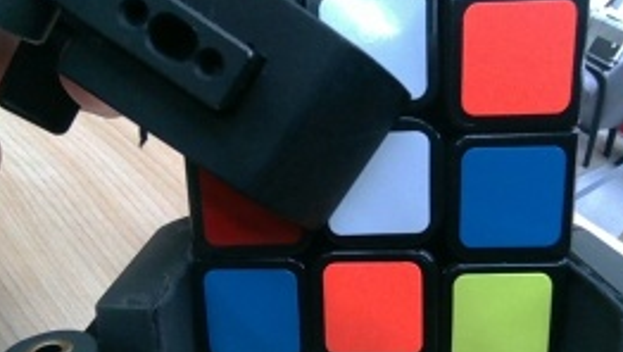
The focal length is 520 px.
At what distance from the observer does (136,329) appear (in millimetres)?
65

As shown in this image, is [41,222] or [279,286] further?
[41,222]

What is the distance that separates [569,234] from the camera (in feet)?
0.239

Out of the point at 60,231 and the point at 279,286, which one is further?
the point at 60,231

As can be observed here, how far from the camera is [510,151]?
0.071 meters

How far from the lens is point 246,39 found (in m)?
0.062

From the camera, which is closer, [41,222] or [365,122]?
[365,122]

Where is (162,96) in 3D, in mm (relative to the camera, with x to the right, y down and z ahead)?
(-18, -9, 63)

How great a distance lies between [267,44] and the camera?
6.2 centimetres

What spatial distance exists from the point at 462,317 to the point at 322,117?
3.7 centimetres

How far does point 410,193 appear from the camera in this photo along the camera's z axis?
0.072 metres

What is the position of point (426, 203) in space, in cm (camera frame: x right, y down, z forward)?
(1.6, 0.4, 7.3)

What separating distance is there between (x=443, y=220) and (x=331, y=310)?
21 millimetres

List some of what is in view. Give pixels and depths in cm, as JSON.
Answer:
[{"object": "cube", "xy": [374, 305], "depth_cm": 7.5}]

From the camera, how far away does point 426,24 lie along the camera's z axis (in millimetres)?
69

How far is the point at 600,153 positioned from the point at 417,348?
12.076 ft

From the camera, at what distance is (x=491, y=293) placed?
74 mm
